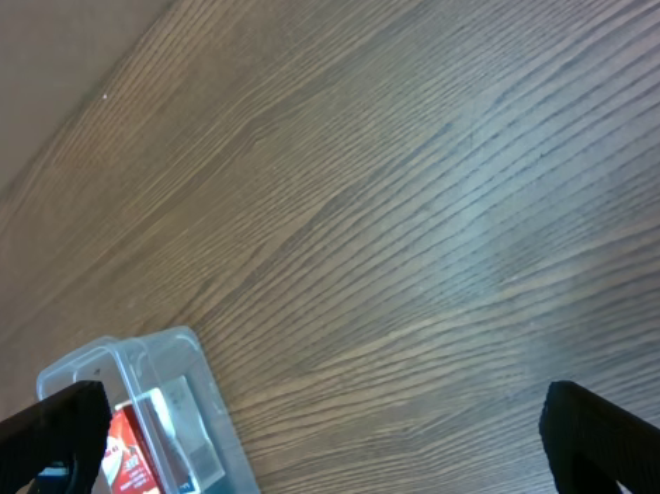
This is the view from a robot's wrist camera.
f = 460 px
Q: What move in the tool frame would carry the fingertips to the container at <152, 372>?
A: left 14.9 centimetres, down 20.3 centimetres, forward 24.4 centimetres
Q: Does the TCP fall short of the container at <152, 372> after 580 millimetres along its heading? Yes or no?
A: no
